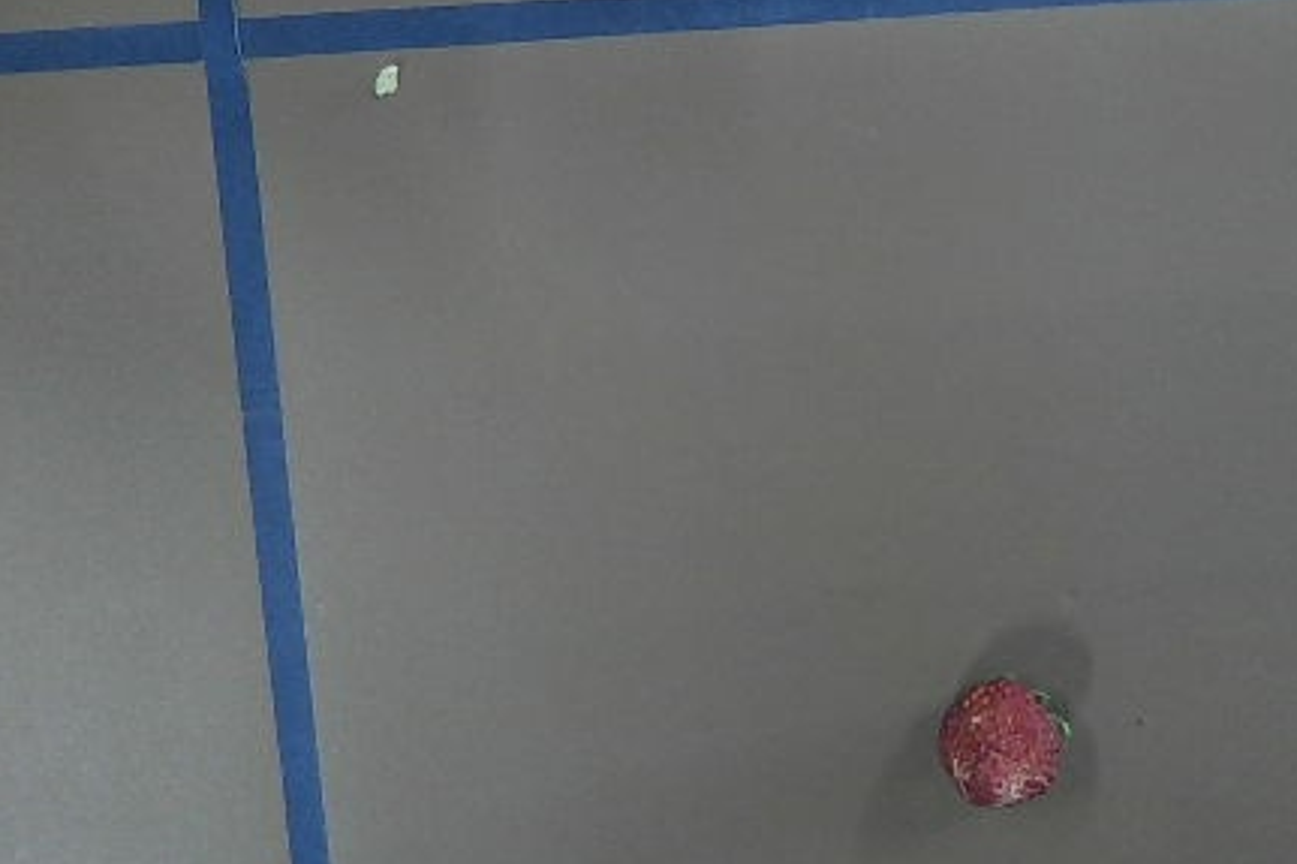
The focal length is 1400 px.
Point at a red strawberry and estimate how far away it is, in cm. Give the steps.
Pixel: (1000, 739)
Opposite edges: (1003, 678), (1003, 805)
Size in the image = 805 - 678 = 127 px
Physical size: about 3.1 cm
Depth = focal length * physical size / size in the image = 1400 * 3.1 / 127 = 34.2 cm
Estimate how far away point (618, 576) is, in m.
0.361
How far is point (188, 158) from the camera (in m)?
0.342
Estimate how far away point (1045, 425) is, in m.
0.363
